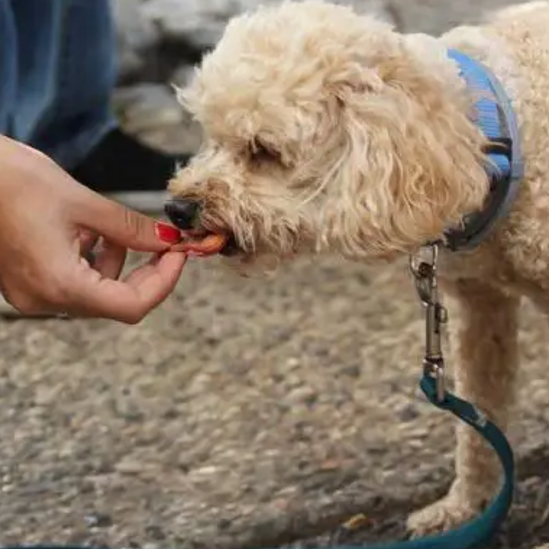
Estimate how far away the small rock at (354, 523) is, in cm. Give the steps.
Endpoints: (342, 528), (367, 517)
Real size ~ 4.2 cm
Size in pixels = sqrt((367 - 342)**2 + (528 - 517)**2) = 27 px
Focal length ~ 1330 px
Depth = focal length * real size / size in pixels = 1330 * 4.2 / 27 = 206.9 cm
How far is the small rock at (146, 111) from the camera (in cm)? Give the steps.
Endpoints: (115, 109), (183, 109)
Real size ~ 19.2 cm
Size in pixels = 183 - 115 = 68 px
Depth = focal length * real size / size in pixels = 1330 * 19.2 / 68 = 375.5 cm
